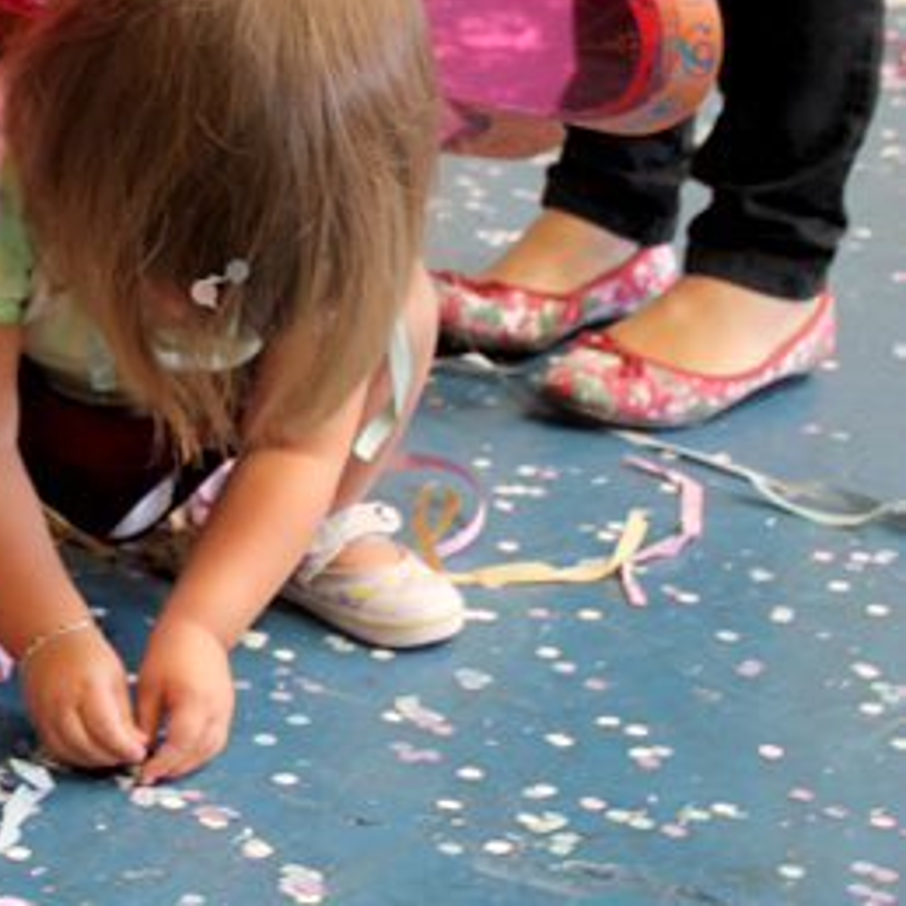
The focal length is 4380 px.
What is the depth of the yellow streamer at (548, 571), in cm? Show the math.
Endpoints: (453, 582), (647, 515)
True span ≈ 11.0 cm
Span in pixels = √((647 - 453)² + (582 - 515)²) = 205 px
Depth = focal length × true span / span in pixels = 4380 × 11.0 / 205 = 235.0 cm
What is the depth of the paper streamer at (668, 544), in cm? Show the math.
Endpoints: (655, 461), (644, 606)
True span ≈ 8.0 cm
Span in pixels = √((655 - 644)² + (606 - 461)²) = 145 px
Depth = focal length × true span / span in pixels = 4380 × 8.0 / 145 = 241.7 cm
